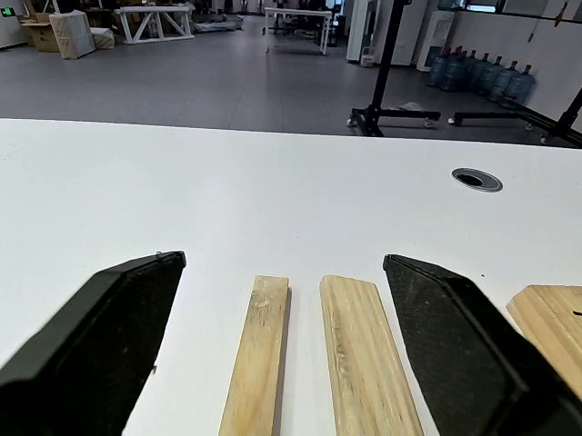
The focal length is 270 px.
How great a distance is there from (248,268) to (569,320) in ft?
0.707

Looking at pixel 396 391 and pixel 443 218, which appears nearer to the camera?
pixel 396 391

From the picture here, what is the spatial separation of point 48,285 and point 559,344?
34.2 cm

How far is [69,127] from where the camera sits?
410 millimetres

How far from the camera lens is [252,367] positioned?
151 millimetres

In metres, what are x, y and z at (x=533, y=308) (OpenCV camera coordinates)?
(0.159, 0.046, 0.181)

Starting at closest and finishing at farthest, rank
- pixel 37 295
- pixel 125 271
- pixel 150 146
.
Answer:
pixel 125 271 → pixel 37 295 → pixel 150 146

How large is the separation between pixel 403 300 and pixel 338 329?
0.084 metres

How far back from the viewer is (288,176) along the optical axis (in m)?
0.340

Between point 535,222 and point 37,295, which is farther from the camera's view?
point 535,222

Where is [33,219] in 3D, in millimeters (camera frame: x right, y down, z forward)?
(-241, -17, 257)

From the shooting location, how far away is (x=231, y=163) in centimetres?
35.7

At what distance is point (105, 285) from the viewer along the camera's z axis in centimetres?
6.2

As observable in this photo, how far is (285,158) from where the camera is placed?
0.376 m

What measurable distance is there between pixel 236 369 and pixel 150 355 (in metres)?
0.083

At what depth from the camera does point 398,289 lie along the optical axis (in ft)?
0.289

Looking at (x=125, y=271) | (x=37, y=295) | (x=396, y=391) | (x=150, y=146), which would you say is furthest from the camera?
(x=150, y=146)

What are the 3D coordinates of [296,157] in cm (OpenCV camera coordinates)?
(0.7, -11.1, 38.0)

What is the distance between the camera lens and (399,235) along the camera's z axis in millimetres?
265

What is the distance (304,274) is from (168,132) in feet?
1.096

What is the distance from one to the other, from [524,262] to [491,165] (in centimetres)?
20.6

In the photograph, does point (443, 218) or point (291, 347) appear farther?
point (443, 218)

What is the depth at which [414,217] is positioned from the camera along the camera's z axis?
0.289m
